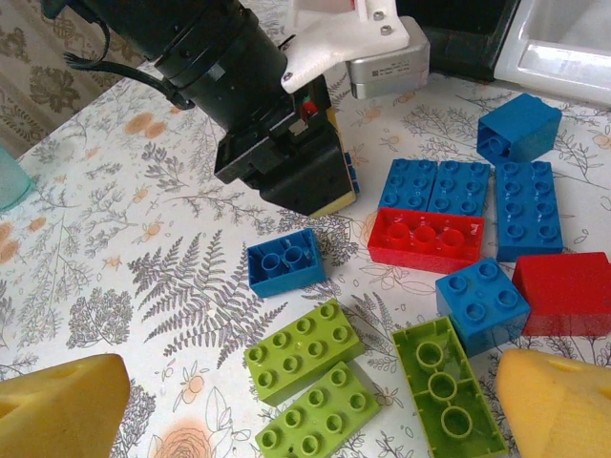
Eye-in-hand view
Query: For the long red lego seen at [423, 240] to stay on its side of the gripper but get farther away, must it move left or right in the camera's view?
Result: right
Query: Rotating the image by a half turn, which half holds the green lego seen at [459, 425], left or right?
Result: left
